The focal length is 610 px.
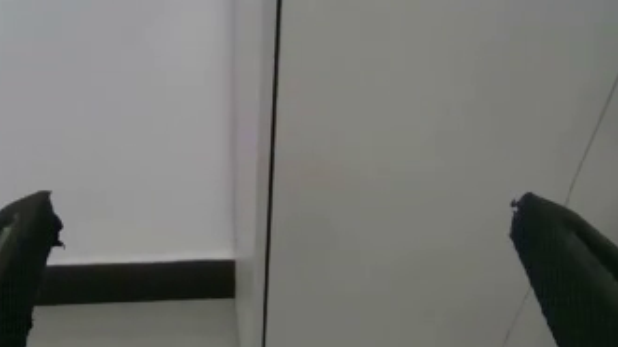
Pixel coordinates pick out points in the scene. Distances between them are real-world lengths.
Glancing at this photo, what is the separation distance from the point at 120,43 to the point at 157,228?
0.757 ft

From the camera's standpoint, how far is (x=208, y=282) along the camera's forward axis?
777mm

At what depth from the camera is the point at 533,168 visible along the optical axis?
462mm

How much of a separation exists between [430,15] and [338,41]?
0.183 ft

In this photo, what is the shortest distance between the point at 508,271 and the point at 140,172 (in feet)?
1.31

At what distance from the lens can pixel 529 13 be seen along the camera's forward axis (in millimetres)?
396

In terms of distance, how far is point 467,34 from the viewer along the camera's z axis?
1.299ft

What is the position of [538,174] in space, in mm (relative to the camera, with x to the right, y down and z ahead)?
(164, 2, 466)

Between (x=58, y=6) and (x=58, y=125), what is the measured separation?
12.6 cm

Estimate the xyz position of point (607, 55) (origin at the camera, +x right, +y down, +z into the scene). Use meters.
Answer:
(0.187, -0.074, 0.421)

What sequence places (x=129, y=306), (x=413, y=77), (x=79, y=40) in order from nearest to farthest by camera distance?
(x=413, y=77), (x=79, y=40), (x=129, y=306)

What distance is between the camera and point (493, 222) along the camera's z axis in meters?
0.49

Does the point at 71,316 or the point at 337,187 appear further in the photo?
the point at 71,316

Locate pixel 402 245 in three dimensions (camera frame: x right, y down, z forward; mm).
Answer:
(70, 56, 483)

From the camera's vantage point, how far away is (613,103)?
44.0 centimetres

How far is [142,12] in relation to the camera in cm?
59.8

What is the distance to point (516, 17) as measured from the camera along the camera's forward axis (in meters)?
0.40

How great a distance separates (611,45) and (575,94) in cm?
3.5

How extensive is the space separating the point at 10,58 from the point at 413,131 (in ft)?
1.35

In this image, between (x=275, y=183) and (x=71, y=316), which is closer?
(x=275, y=183)

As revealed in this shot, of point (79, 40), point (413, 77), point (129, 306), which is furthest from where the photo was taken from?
point (129, 306)

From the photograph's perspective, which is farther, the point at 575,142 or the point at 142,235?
the point at 142,235

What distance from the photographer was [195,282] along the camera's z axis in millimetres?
773
